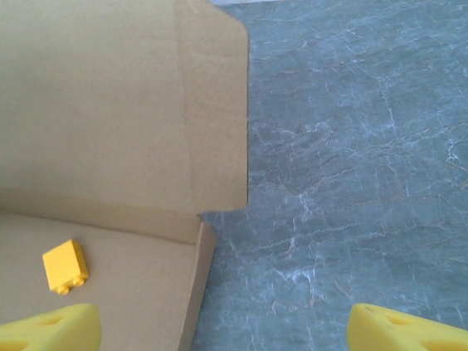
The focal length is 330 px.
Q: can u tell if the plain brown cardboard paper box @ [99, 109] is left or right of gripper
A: left
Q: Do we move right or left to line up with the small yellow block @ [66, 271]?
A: left
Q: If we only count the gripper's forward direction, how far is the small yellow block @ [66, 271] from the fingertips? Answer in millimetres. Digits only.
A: 168
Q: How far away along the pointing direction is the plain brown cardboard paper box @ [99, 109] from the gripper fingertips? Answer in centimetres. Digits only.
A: 16.3
